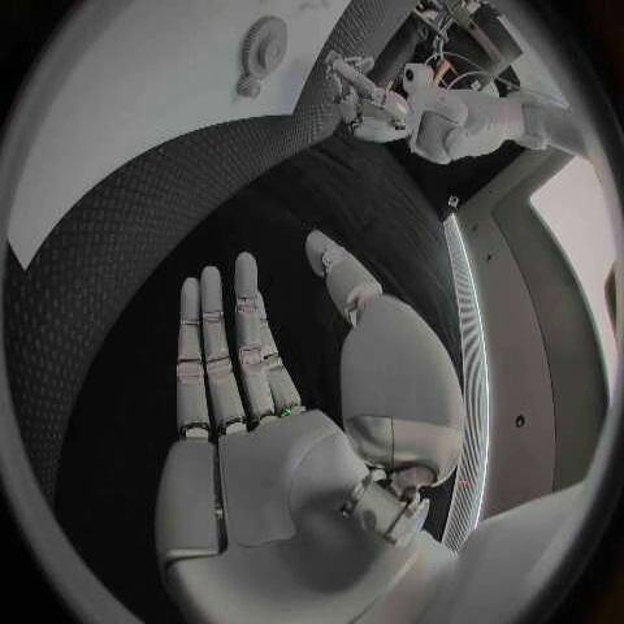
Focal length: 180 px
**Question:** Length of the straight line joining the spot at x=269, y=122 and the spot at x=251, y=137 in m? Roughly is fine.
**Answer:** approximately 0.04 m

**Question:** Length of the straight line joining the spot at x=165, y=193 and the spot at x=250, y=137 in m? Roughly is fine.
**Answer:** approximately 0.15 m

**Question:** Length of the straight line joining the spot at x=273, y=141 and the spot at x=172, y=211 in m? Roughly is fine.
**Answer:** approximately 0.22 m

**Question:** Which is closer: the spot at x=165, y=193, the spot at x=250, y=137?
**Answer:** the spot at x=165, y=193

**Question:** distance camera the spot at x=273, y=141
(Unit: m) Roughly is fine.
**Answer:** approximately 0.28 m

